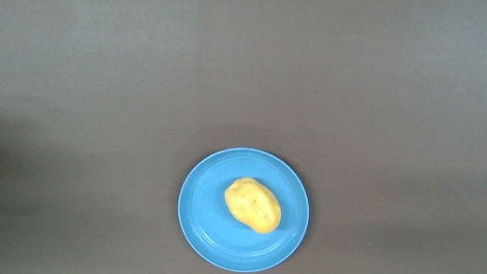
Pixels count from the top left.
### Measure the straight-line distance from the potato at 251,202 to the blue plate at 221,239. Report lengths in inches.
4.3 inches

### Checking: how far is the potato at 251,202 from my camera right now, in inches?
19.7 inches

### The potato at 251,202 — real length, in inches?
3.5 inches

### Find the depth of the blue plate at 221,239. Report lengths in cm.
57.1 centimetres

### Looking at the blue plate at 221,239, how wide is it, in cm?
19.8 centimetres

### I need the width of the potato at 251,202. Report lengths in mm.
61 millimetres

